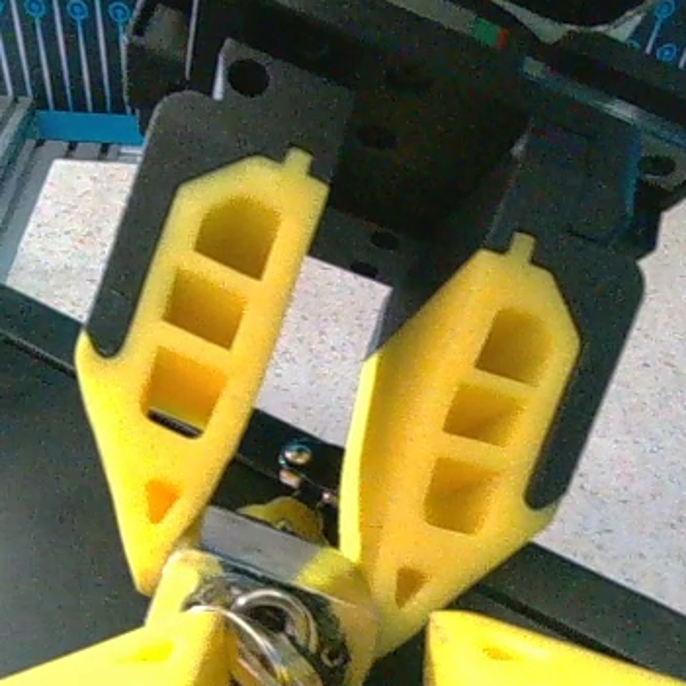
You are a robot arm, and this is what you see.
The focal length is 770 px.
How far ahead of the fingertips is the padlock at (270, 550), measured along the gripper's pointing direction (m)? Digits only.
0.021
